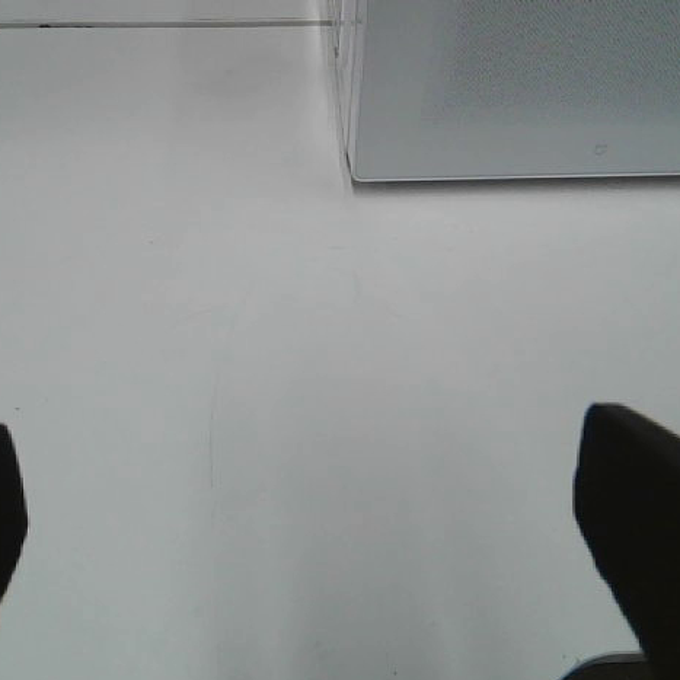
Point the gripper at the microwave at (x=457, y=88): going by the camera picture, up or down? Camera frame says up.
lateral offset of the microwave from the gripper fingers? Maybe 11 centimetres right.
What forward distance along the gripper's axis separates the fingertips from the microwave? 38 centimetres in the pointing direction.
